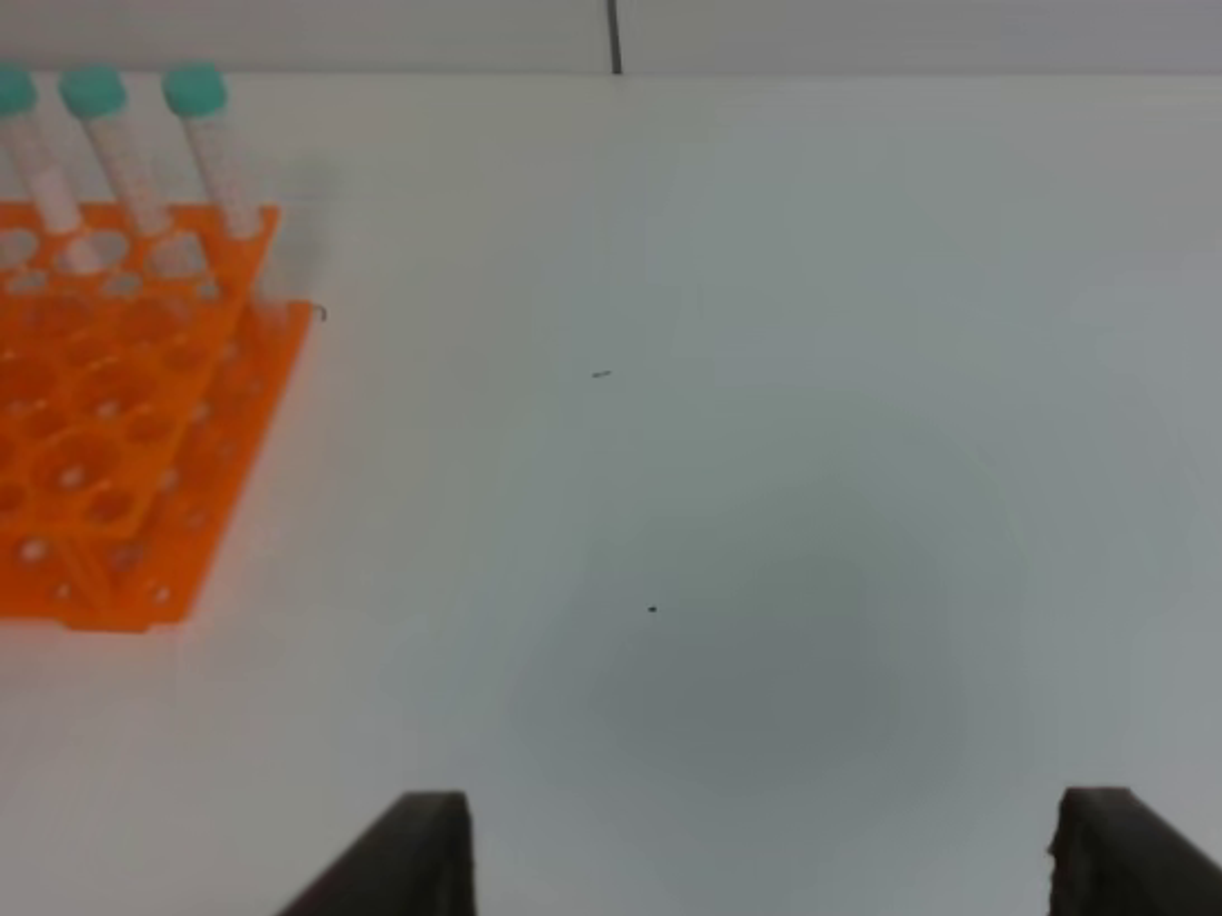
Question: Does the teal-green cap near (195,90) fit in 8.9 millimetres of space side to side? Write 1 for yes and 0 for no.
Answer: 0

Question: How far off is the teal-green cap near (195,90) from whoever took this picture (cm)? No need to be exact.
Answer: around 47 centimetres

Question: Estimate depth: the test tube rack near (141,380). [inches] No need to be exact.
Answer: around 18 inches

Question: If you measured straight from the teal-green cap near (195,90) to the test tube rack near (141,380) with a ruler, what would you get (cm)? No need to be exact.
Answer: around 10 centimetres

